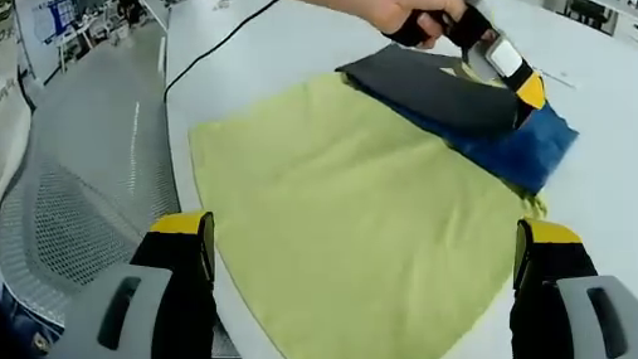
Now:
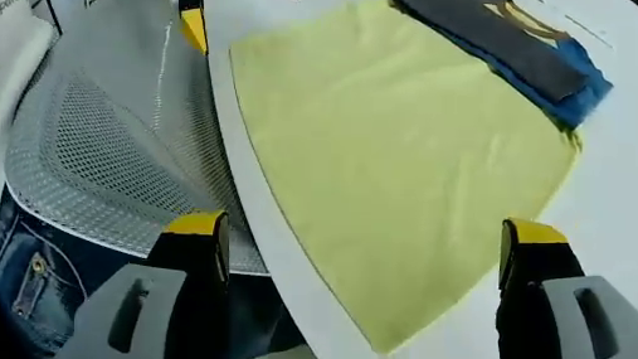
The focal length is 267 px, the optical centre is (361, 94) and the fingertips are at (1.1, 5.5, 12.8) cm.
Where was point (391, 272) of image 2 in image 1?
[355, 354]
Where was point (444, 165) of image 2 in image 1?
[401, 249]
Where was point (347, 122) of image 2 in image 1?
[304, 215]
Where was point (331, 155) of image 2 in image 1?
[289, 249]
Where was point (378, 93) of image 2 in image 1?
[332, 183]
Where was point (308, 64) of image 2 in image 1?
[264, 154]
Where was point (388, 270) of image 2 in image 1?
[352, 352]
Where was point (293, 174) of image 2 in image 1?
[254, 268]
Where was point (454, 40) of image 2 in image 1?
[409, 117]
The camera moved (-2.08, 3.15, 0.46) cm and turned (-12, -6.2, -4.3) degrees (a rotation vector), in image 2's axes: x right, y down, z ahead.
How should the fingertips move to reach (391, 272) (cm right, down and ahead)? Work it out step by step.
Match in image 1: (355, 354)
Lens distortion: too large to triangulate
Estimated depth ≈ 13.8 cm
Right of the camera ≈ 1.9 cm
Down from the camera ≈ 11.1 cm
From the fingertips = (right, down, depth) - fingertips = (1.9, 11.1, 13.8) - (1.1, 5.5, 12.8) = (0.8, 5.6, 1.0) cm
Between the fingers? no
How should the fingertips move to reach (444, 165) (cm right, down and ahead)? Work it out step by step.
Match in image 1: (401, 249)
Lens distortion: too large to triangulate
Estimated depth ≈ 19.2 cm
Right of the camera ≈ 6.4 cm
Down from the camera ≈ 5.5 cm
From the fingertips = (right, down, depth) - fingertips = (6.4, 5.5, 19.2) - (1.1, 5.5, 12.8) = (5.3, 0.0, 6.4) cm
Between the fingers? no
